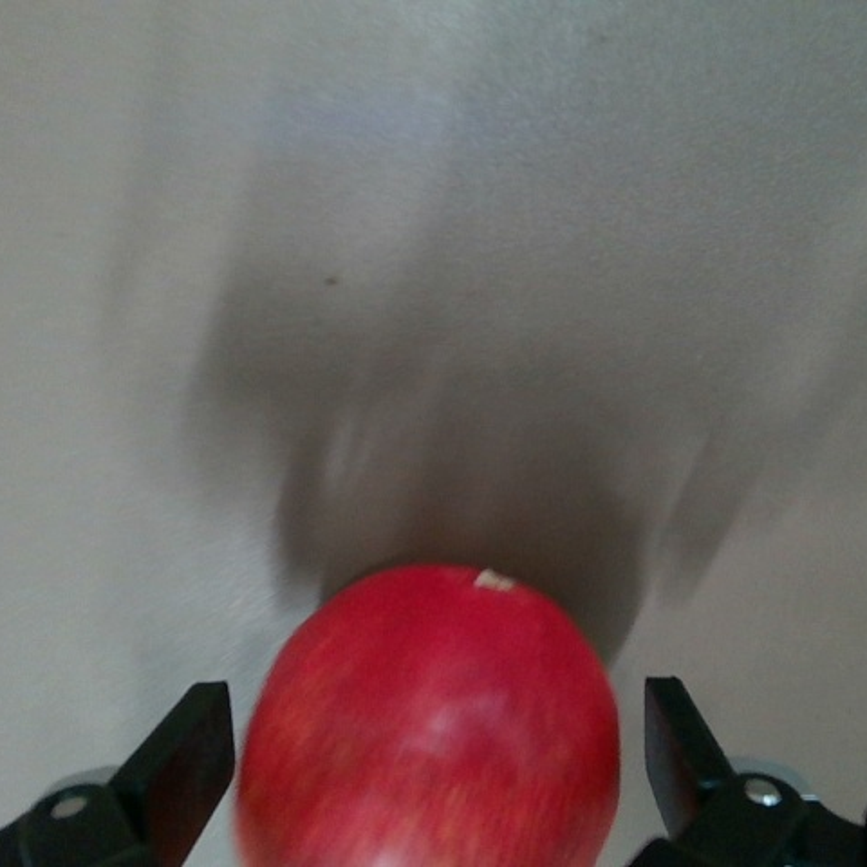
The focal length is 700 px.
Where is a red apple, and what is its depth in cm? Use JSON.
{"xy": [434, 727], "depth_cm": 11.1}
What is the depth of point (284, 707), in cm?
12.0
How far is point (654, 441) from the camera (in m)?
0.15
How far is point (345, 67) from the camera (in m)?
0.13
